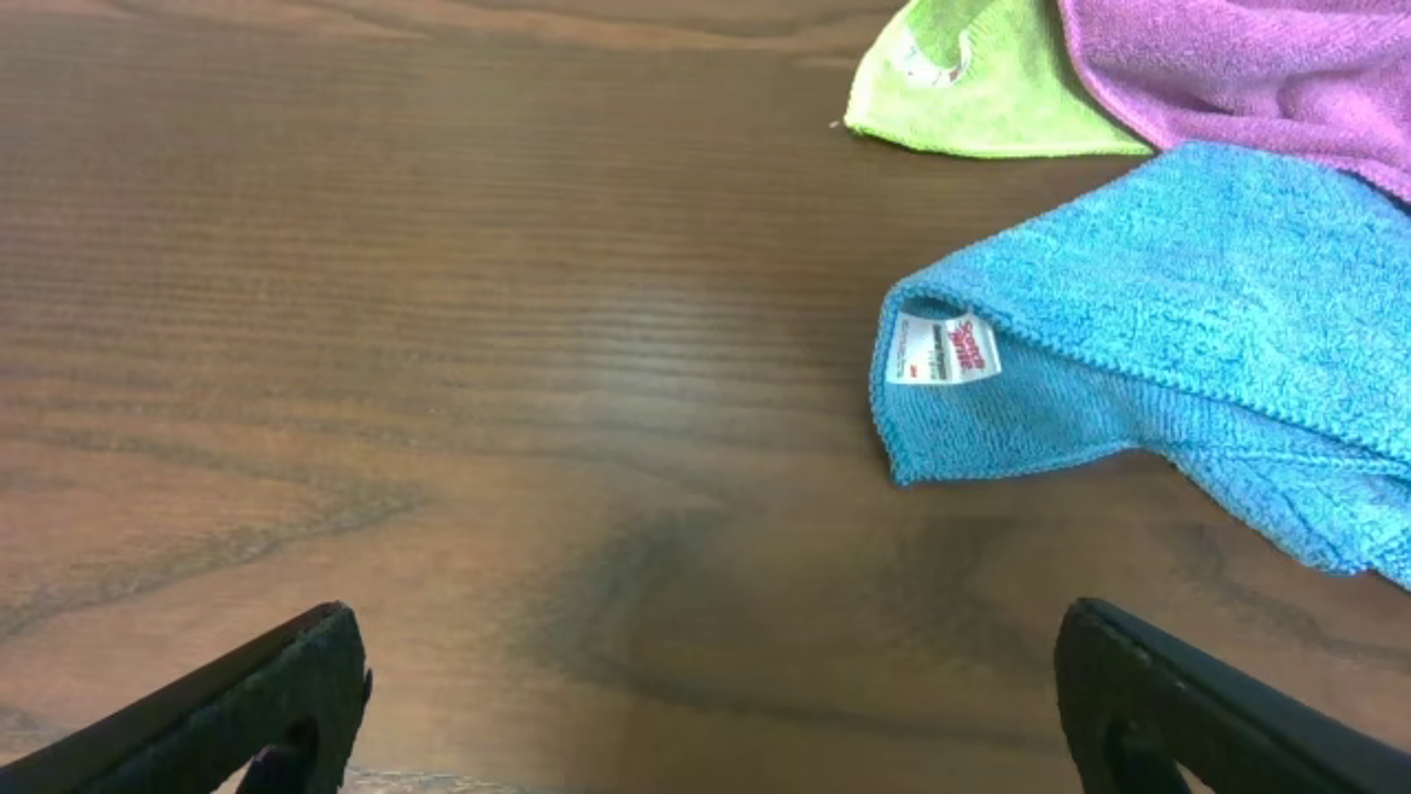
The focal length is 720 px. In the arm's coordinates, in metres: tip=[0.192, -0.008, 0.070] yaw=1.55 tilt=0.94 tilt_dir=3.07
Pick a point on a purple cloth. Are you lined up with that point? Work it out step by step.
Purple cloth: at (1275, 76)
Spot straight below the gripper: (673, 715)
Offset right in the image ≈ 0.190 m
Offset up in the image ≈ 0.191 m
Image right, in the arm's axes = (cos(yaw), sin(yaw)) = (cos(1.55), sin(1.55)) = (0.021, 1.000)
Image up, in the arm's axes = (-sin(yaw), cos(yaw)) = (-1.000, 0.021)
Move = offset right · image right + offset up · image up = 0.190 · (0.021, 1.000) + 0.191 · (-1.000, 0.021) = (-0.187, 0.194) m
Target = tip + move = (0.192, -0.008) + (-0.187, 0.194) = (0.005, 0.186) m
Distance to move = √((-0.187)² + 0.194²) = 0.269 m
Lined up (within 0.02 m)? 0.269 ≥ 0.02, so no
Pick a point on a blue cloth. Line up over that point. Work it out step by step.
Blue cloth: at (1193, 305)
Spot straight below the gripper: (673, 715)
Offset right in the image ≈ 0.140 m
Offset up in the image ≈ 0.103 m
Image right, in the arm's axes = (cos(yaw), sin(yaw)) = (cos(1.55), sin(1.55)) = (0.021, 1.000)
Image up, in the arm's axes = (-sin(yaw), cos(yaw)) = (-1.000, 0.021)
Move = offset right · image right + offset up · image up = 0.140 · (0.021, 1.000) + 0.103 · (-1.000, 0.021) = (-0.100, 0.142) m
Target = tip + move = (0.192, -0.008) + (-0.100, 0.142) = (0.092, 0.134) m
Distance to move = √((-0.100)² + 0.142²) = 0.174 m
Already lined up (within 0.02 m)? 0.174 ≥ 0.02, so no
